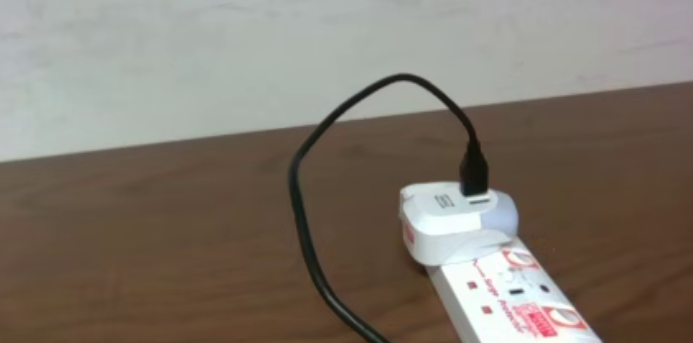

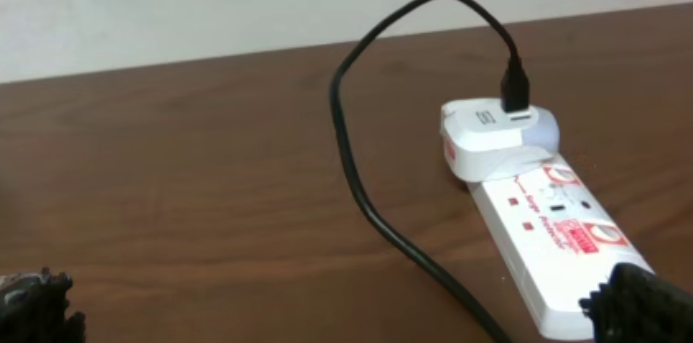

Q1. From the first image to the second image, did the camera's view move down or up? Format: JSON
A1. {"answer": "down"}

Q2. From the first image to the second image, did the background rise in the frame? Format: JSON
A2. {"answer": "yes"}

